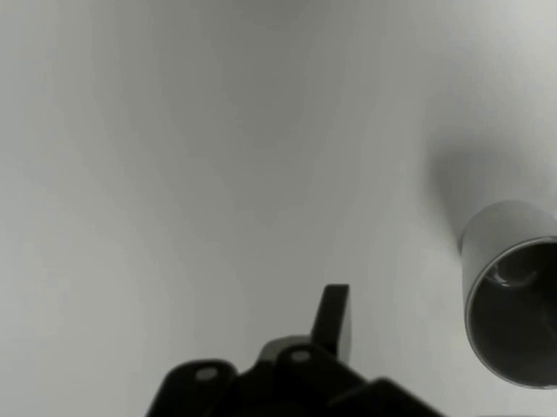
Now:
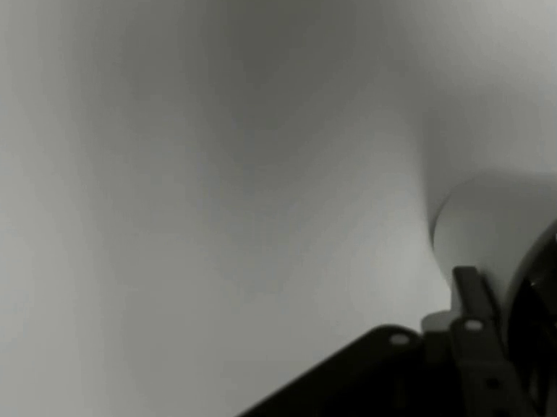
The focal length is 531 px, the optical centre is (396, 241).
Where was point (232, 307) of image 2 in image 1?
[290, 329]
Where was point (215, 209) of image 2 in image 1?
[275, 266]
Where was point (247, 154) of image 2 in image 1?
[295, 228]
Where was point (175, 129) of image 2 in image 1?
[245, 215]
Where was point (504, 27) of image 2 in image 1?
[464, 135]
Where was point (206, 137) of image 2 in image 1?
[266, 219]
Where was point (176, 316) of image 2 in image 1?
[252, 338]
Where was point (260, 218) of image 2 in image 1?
[305, 270]
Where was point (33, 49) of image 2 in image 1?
[148, 168]
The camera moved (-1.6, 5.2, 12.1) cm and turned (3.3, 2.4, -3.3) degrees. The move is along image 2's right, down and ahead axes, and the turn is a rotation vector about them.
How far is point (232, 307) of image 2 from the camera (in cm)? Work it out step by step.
Same point in image 1: (290, 329)
Lens distortion: small
With the camera's turn undone = (290, 329) rotated by (-3.3, -2.4, 3.3) degrees = (259, 355)
Disparity in y = 355 - 307 = 48 px
Pixels from centre = 355 - 241 = 114 px
Depth = (focal length · move down - pixels from centre · move ahead) / disparity = (531 · 5.2 - 114 · 12.1) / 48 = (2761.2 - 1379.4) / 48 = 1381.8 / 48 = 28.8 cm
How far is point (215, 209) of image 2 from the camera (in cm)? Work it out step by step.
Same point in image 1: (275, 266)
Lens distortion: small
With the camera's turn undone = (275, 266) rotated by (-3.3, -2.4, 3.3) degrees = (249, 289)
Disparity in y = 289 - 209 = 80 px
Pixels from centre = 289 - 241 = 48 px
Depth = (focal length · move down - pixels from centre · move ahead) / disparity = (531 · 5.2 - 48 · 12.1) / 80 = (2761.2 - 580.8) / 80 = 2180.4 / 80 = 27.3 cm
